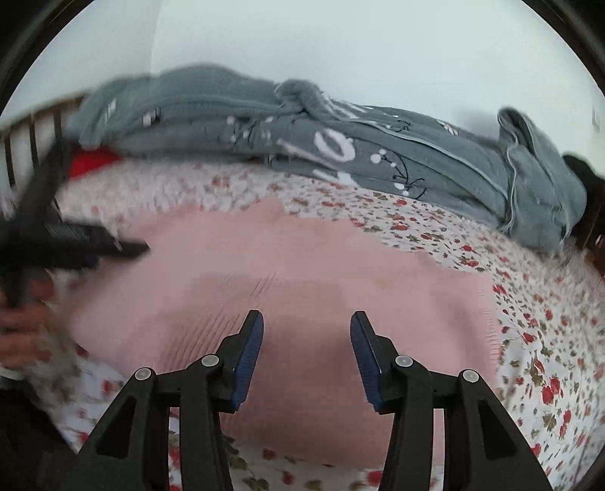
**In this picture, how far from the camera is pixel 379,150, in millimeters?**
446

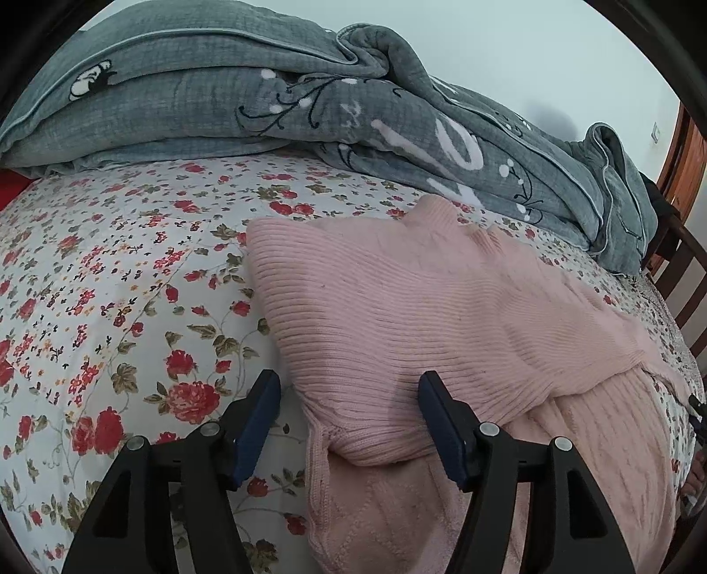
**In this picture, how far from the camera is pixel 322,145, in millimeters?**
322

